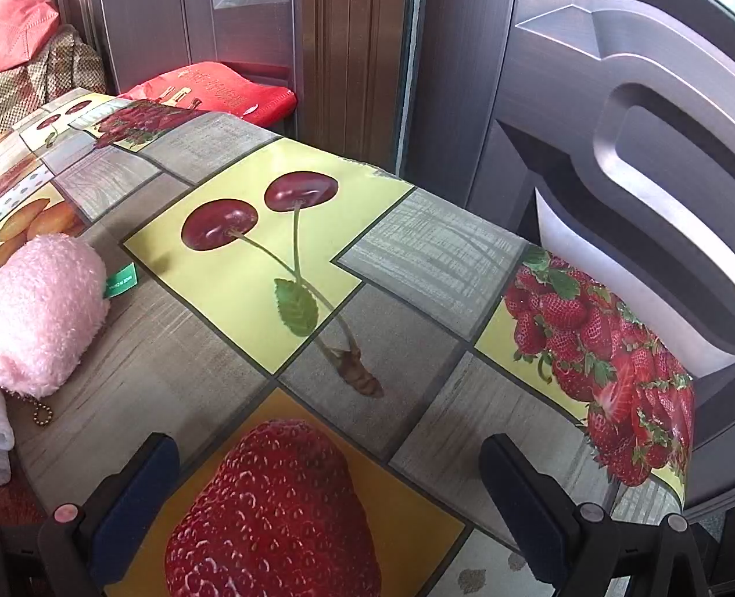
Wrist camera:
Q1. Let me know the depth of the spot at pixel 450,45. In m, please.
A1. 0.317

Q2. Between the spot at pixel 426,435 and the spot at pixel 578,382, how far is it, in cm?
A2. 6.9

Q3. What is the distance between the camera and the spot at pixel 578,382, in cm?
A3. 12.4

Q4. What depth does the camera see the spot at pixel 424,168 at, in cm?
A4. 44.8

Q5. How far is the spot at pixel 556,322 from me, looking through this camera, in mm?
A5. 141

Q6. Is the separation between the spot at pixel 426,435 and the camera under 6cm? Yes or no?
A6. No

